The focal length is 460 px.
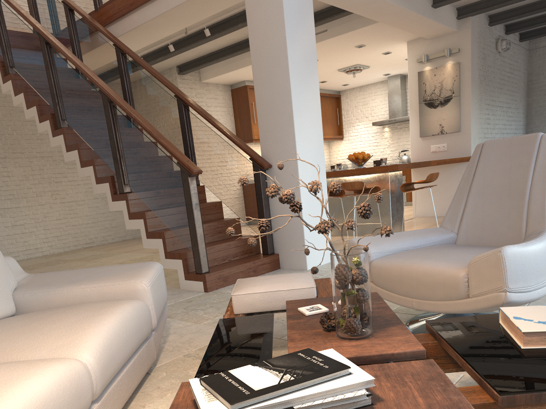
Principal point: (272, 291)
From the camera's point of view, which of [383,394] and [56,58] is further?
[56,58]

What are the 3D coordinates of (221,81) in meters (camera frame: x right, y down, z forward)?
(-0.98, -4.01, 8.88)

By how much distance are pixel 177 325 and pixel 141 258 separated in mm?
3740

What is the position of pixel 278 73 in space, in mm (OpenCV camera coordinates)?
(51, -1980, 4231)

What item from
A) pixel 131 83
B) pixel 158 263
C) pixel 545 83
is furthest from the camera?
pixel 545 83

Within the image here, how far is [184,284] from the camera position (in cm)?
428

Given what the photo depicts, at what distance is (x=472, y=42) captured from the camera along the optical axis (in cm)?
693

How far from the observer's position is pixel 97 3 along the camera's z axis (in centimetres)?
603

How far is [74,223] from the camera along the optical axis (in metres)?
8.73

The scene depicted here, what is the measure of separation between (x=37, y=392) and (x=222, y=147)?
3967 millimetres

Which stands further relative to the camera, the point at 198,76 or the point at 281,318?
the point at 198,76

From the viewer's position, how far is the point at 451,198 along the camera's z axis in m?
7.62

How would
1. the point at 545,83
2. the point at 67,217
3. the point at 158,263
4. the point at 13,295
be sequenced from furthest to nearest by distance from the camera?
the point at 545,83
the point at 67,217
the point at 158,263
the point at 13,295

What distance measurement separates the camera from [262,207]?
464 centimetres

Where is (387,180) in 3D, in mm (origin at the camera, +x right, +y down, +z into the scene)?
(1490, -1439, 6029)

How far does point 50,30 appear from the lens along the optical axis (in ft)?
21.1

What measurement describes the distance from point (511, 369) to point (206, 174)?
4.35 m

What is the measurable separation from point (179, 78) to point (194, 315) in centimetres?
648

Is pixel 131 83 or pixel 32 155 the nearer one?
pixel 131 83

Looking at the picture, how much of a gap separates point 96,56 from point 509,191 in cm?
541

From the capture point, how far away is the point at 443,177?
25.0ft

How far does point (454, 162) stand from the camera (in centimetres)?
674

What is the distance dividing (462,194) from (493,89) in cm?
625
